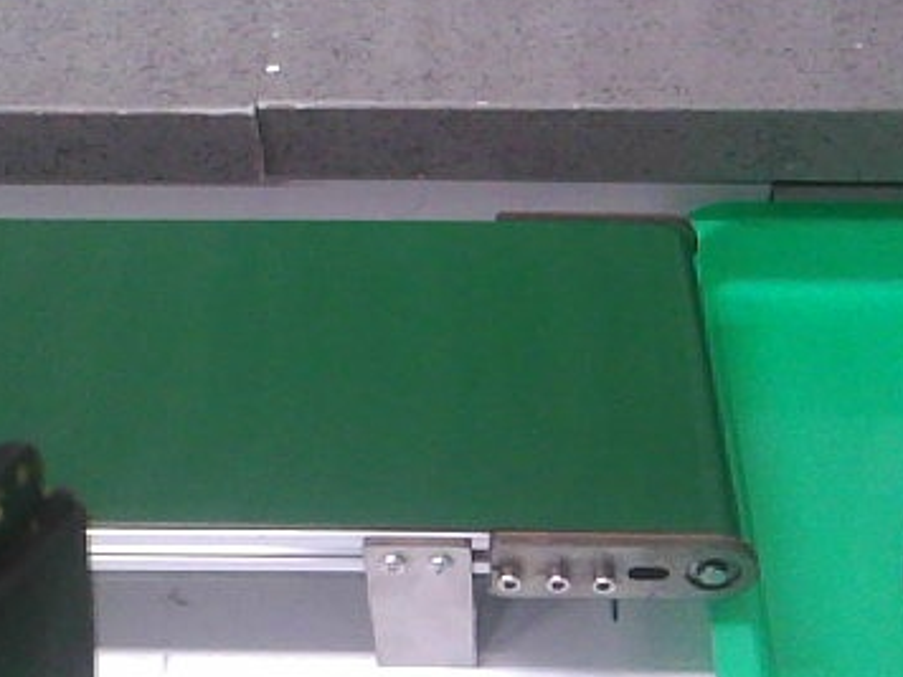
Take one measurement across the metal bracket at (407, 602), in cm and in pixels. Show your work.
Physical span: about 3.3 cm
Edges: (369, 602), (473, 602)
Span in pixels = 473 - 369 = 104 px
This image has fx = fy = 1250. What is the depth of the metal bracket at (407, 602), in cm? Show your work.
Distance from the camera = focal length * physical span / span in pixels = 1250 * 3.3 / 104 = 39.7 cm
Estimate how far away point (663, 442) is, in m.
0.41
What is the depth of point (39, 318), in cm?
45.9
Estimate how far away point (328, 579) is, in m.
0.45
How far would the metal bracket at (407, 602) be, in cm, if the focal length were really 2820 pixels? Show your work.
Distance from the camera = focal length * physical span / span in pixels = 2820 * 3.3 / 104 = 89.5 cm
